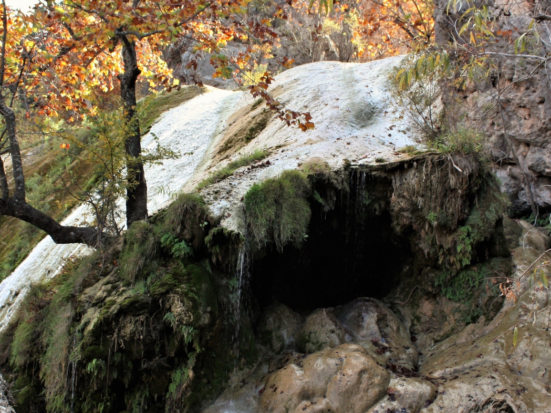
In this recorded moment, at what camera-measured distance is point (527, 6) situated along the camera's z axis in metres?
10.0

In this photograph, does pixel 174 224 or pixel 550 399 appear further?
pixel 174 224

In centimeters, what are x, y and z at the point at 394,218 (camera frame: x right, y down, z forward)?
(185, 20, 862)

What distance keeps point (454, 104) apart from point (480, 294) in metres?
4.44

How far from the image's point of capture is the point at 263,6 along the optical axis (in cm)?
957

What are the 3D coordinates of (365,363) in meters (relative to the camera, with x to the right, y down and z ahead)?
(1.18, 2.09, 7.22)

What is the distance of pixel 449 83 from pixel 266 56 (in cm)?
1309

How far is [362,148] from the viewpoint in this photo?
374 inches

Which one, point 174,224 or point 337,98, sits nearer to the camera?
point 174,224

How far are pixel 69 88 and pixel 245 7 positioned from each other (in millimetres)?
4226

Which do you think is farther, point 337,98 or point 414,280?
point 337,98

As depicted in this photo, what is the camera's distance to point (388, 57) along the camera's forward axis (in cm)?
1582

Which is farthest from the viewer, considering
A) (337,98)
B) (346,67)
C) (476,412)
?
(346,67)

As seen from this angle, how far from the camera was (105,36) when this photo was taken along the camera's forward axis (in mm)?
8912

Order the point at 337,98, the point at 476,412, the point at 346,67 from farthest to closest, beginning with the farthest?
the point at 346,67, the point at 337,98, the point at 476,412

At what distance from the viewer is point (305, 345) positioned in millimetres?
8267

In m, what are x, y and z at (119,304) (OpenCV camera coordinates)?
(-2.32, 1.44, 7.82)

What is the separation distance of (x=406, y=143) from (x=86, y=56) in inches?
236

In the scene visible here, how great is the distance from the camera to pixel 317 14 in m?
23.4

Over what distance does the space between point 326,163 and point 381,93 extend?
15.5 feet

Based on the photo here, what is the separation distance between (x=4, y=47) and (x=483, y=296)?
8.41 m

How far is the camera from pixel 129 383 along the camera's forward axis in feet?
25.7

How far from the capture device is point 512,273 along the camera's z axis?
8.15 meters
